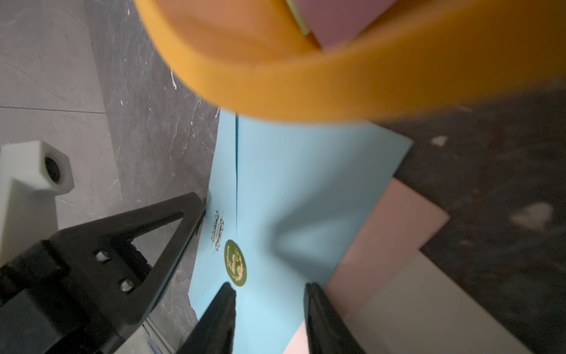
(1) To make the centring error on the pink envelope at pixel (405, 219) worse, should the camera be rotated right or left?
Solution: Left
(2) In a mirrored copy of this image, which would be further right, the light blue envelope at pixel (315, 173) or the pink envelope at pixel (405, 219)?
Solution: The light blue envelope
